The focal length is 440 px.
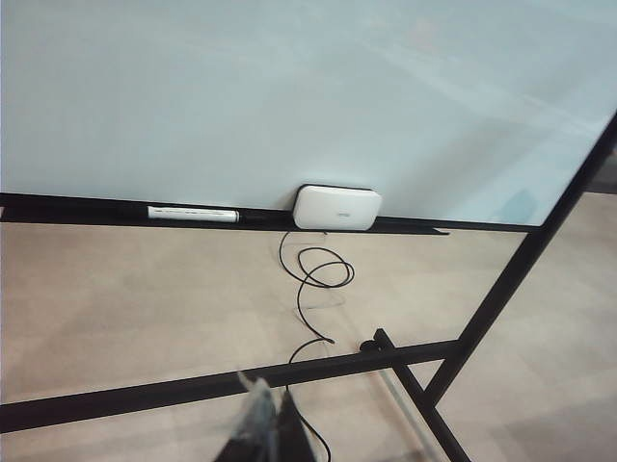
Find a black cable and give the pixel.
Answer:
[318, 279]

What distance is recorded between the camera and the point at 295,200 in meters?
0.589

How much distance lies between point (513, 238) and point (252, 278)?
169.3cm

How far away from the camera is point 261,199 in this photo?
57.4 centimetres

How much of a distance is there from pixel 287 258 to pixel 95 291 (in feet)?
2.230

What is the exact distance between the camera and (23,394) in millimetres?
971

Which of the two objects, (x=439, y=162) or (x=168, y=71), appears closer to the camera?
(x=168, y=71)

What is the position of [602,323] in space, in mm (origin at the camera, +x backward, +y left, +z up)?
(-2000, -1298, -418)

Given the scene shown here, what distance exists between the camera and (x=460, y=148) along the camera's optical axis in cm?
65.9

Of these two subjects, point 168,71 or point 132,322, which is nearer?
point 168,71

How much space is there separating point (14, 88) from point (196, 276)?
1.110 m

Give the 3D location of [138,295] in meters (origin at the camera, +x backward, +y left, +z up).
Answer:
(-1.320, 0.536, -0.189)

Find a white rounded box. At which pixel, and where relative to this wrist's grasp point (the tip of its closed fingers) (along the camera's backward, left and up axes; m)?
(336, 208), offset (-0.500, -0.037, 0.070)

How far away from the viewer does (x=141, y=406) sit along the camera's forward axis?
2.313 feet

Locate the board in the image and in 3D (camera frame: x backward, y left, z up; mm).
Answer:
(242, 96), at (-483, 82, 150)

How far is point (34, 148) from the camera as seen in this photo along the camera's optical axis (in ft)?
1.421

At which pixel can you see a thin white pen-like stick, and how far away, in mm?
(194,213), 531 mm

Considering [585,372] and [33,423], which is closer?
[33,423]

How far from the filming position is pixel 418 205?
2.286ft

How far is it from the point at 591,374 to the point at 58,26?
1923 mm

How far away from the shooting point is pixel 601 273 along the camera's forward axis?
248.8cm
